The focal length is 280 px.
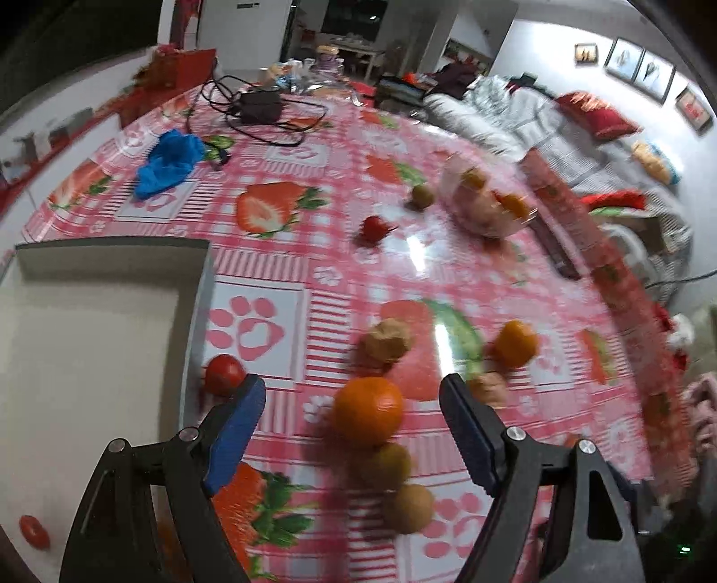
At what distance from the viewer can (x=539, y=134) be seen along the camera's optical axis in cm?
135.0

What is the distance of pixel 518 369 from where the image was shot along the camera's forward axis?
0.612ft

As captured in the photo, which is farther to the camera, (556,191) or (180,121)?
(556,191)

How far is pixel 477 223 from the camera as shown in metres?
0.270

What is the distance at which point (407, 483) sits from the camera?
0.124m

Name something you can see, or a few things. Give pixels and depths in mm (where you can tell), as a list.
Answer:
- tray [197,287]
- orange [369,411]: 115 mm

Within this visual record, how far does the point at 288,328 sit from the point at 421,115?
86.0cm

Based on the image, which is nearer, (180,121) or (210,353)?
(210,353)

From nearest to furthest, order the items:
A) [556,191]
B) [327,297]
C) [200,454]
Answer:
[200,454] → [327,297] → [556,191]

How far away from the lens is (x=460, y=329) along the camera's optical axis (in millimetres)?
195

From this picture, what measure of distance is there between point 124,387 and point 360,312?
0.155 metres

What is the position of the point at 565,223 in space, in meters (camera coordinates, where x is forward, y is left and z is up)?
(0.402, -0.421, 0.164)

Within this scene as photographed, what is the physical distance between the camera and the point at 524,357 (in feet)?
0.556

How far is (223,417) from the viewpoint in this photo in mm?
78

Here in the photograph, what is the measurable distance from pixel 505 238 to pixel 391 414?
0.286 meters

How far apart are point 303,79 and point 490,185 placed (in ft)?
2.326

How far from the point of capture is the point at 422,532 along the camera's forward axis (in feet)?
0.354

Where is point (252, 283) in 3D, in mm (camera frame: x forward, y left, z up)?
(174, 66, 16)
